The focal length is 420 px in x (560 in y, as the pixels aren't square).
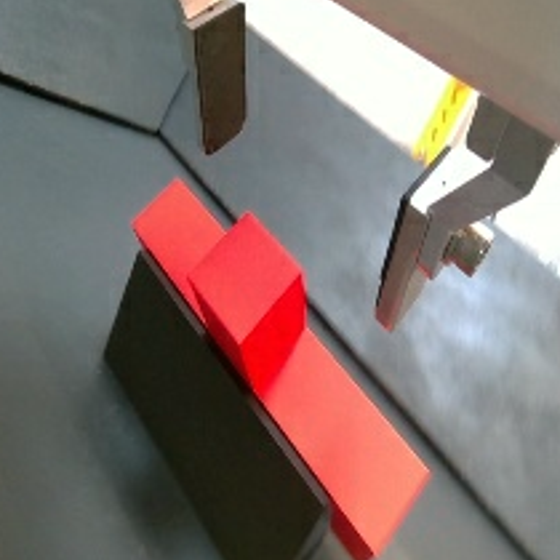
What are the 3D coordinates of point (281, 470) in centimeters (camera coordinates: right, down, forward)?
(0.0, 5.3, 15.3)

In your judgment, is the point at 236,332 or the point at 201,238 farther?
the point at 201,238

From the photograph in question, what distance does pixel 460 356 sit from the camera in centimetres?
37.7

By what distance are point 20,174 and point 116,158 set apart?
0.12m

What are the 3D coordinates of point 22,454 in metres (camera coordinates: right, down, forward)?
(-0.095, 0.049, 0.150)

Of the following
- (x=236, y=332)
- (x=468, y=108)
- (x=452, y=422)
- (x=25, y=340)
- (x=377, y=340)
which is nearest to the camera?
(x=236, y=332)

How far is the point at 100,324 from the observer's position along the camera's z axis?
0.23 m

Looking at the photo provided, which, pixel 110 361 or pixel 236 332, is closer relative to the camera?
pixel 236 332

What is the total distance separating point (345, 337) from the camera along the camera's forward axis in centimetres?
39.1

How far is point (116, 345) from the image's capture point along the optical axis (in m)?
0.20

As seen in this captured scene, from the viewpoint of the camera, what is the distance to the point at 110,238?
294 mm

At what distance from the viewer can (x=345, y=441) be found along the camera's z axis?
6.12 inches

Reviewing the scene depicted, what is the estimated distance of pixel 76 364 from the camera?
0.20m

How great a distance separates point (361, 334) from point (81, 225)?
0.25 meters

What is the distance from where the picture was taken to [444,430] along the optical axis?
0.35 meters

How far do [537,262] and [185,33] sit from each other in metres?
0.40

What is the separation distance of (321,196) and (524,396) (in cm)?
24.3

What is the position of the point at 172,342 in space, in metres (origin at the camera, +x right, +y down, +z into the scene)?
(-0.048, 0.021, 0.183)

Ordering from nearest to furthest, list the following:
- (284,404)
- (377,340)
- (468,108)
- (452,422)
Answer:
(284,404) → (452,422) → (377,340) → (468,108)

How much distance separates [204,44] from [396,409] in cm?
30.0

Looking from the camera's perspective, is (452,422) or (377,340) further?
(377,340)

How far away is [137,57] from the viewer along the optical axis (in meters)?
0.49

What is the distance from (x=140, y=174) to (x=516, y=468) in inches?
15.21
